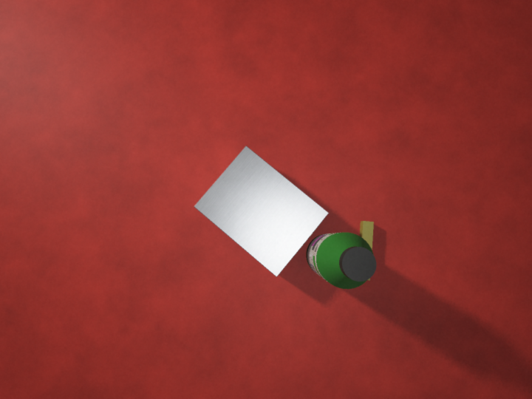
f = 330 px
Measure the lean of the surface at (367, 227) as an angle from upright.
90 degrees
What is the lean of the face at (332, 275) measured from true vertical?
26 degrees
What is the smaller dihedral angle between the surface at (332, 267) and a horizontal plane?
64 degrees
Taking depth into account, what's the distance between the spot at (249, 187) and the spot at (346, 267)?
17.6 cm
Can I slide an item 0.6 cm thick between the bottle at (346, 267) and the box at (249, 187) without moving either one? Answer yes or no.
yes
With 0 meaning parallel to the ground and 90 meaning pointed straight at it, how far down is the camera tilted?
83 degrees
